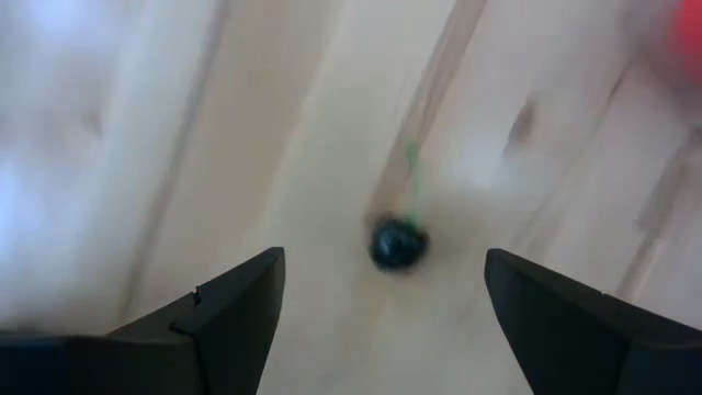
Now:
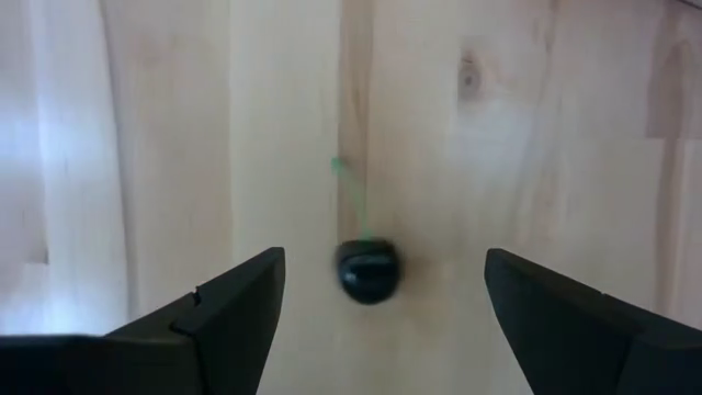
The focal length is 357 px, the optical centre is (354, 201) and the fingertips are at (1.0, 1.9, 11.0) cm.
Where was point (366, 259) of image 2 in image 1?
[400, 235]
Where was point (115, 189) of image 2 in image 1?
[182, 106]
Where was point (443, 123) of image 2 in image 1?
[490, 153]
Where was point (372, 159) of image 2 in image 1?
[421, 160]
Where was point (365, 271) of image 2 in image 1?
[397, 245]
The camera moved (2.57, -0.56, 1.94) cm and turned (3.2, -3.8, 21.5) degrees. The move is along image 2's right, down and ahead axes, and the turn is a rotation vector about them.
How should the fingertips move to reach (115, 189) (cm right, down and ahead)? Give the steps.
Same point in image 1: (182, 106)
Lens distortion: small
With the camera's turn undone = (182, 106) rotated by (-3.2, 3.8, -21.5) degrees = (193, 191)
Parallax in x = 193 - 115 = 78 px
Pixels from centre = 193 - 354 = -161 px
Depth = (focal length * move right - pixels from centre * move ahead) / parallax = (357 * 2.57 - (-161) * 1.94) / 78 = (917.49 - (-312.34)) / 78 = 1229.83 / 78 = 15.8 cm
Right of the camera = (x - centre x) * depth / focal length = (115 - 354) * 15.8 / 357 = -10.6 cm
Down from the camera = (y - centre y) * depth / focal length = (189 - 201) * 15.8 / 357 = -0.5 cm
Offset = (right, down, depth) - fingertips = (-10.6, -0.5, 15.8) - (1.0, 1.9, 11.0) = (-11.6, -2.4, 4.8) cm
Would the fingertips close on that exact spot? no
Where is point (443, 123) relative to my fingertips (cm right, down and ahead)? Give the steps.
Same point in image 1: (490, 153)
Lens distortion: small
With the camera's turn undone = (490, 153) rotated by (-3.2, 3.8, -21.5) degrees = (492, 120)
Parallax in x = 492 - 443 = 49 px
Pixels from centre = 492 - 354 = 138 px
Depth = (focal length * move right - pixels from centre * move ahead) / parallax = (357 * 2.57 - 138 * 1.94) / 49 = (917.49 - 267.72) / 49 = 649.77 / 49 = 13.3 cm
Right of the camera = (x - centre x) * depth / focal length = (443 - 354) * 13.3 / 357 = 3.3 cm
Down from the camera = (y - centre y) * depth / focal length = (123 - 201) * 13.3 / 357 = -2.9 cm
Offset = (right, down, depth) - fingertips = (3.3, -2.9, 13.3) - (1.0, 1.9, 11.0) = (2.3, -4.8, 2.3) cm
Would the fingertips close on that exact spot? no
